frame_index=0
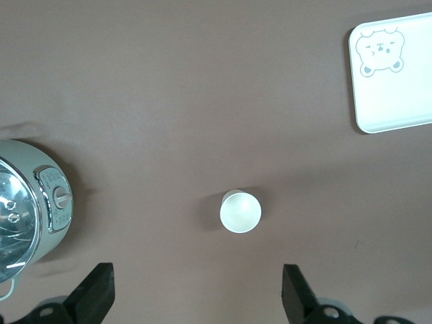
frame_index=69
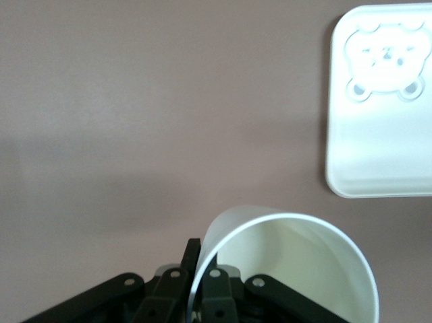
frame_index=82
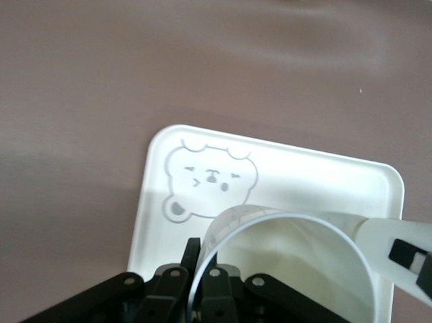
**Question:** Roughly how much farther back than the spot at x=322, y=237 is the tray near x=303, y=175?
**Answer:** about 14.1 centimeters

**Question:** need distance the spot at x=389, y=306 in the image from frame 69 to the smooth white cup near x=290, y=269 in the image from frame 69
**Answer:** about 26.2 centimeters

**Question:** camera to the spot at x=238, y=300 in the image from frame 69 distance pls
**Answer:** about 10.8 centimeters

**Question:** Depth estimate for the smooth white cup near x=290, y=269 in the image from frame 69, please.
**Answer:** about 21.5 centimeters

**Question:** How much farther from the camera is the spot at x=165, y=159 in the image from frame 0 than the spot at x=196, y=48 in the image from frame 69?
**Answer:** 29.0 centimeters

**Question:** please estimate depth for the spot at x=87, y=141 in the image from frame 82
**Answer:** about 26.8 centimeters

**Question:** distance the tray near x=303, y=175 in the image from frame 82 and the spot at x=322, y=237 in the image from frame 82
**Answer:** about 14.9 centimeters

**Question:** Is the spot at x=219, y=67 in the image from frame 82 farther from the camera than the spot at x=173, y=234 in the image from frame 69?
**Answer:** no

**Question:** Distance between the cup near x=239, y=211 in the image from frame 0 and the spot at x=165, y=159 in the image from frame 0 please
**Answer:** about 18.7 centimeters

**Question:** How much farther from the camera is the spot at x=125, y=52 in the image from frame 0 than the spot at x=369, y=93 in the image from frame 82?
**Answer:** 24.1 centimeters

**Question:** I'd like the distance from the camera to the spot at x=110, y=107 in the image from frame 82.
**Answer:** about 27.3 centimeters

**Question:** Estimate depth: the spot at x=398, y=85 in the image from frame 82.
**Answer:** about 33.8 centimeters

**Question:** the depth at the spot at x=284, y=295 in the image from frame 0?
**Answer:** about 14.5 centimeters

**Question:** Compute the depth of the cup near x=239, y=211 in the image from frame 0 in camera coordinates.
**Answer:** about 54.4 centimeters

